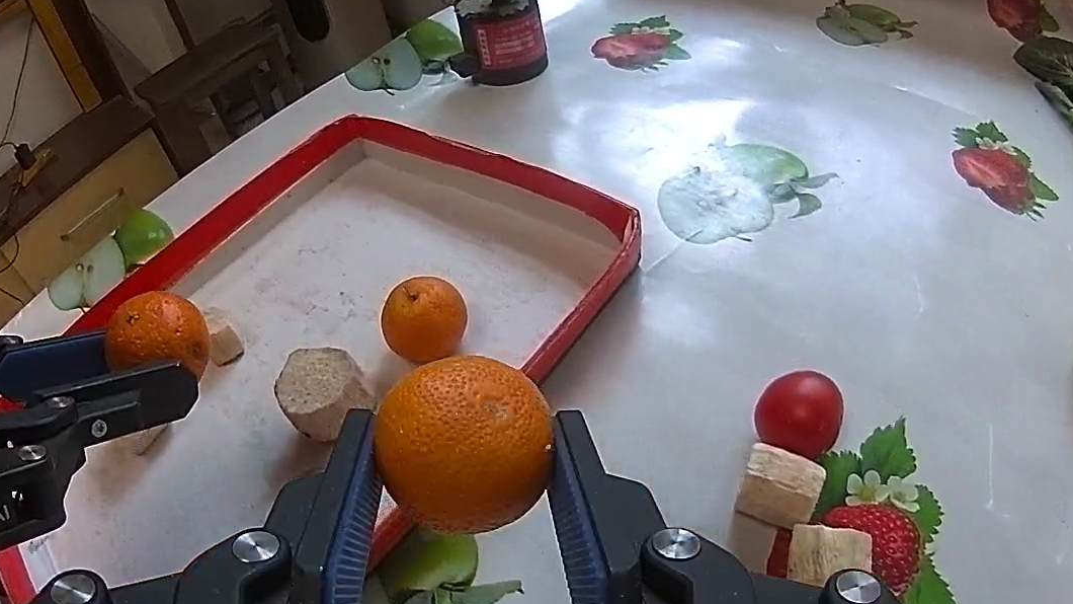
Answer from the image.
Suppose both were swapped for identical balls at the same spots. Which ball would appear larger, the small orange fruit at pixel [463, 431] or the red tomato at pixel [800, 408]?
the small orange fruit
If the camera had to face away from the red tomato at pixel [800, 408], which way would it rotate, right or left?
left
If the red tomato at pixel [800, 408] were in the middle of the frame, which direction, left or right, would the camera turn to put the small orange fruit at pixel [463, 431] there instead?
left
